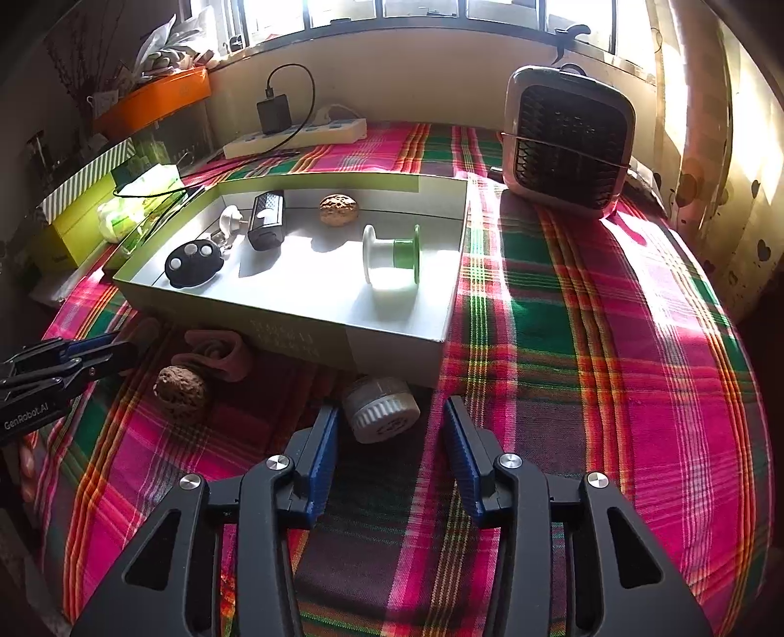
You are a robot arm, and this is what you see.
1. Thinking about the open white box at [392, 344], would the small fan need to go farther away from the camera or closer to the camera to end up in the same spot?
closer
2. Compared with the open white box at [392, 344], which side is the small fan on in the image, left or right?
right
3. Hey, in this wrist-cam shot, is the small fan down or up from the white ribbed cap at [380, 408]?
up
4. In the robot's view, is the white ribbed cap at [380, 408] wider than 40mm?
Nope.
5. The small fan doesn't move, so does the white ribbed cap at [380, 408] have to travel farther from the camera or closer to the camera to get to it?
farther
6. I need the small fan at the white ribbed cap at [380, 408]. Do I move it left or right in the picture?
left
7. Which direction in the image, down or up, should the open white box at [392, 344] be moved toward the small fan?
up
